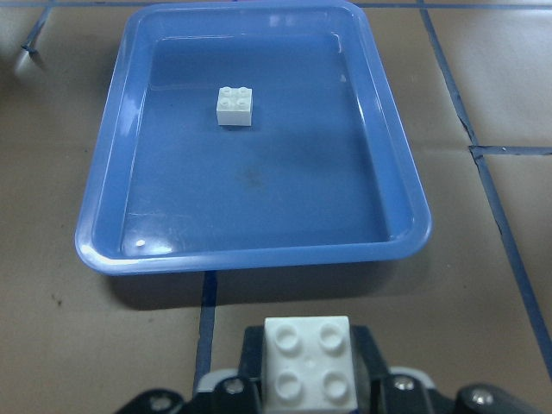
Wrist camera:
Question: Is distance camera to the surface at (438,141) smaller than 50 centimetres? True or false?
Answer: True.

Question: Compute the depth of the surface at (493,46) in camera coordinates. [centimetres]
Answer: It's 46.8 centimetres away.

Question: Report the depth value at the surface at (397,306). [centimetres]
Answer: Looks like 29.3 centimetres.

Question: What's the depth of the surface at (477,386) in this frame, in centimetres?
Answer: Depth: 10.8 centimetres.

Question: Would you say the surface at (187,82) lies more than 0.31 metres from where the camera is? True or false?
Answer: True.

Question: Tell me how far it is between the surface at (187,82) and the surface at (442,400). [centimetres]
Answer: Roughly 40.0 centimetres.

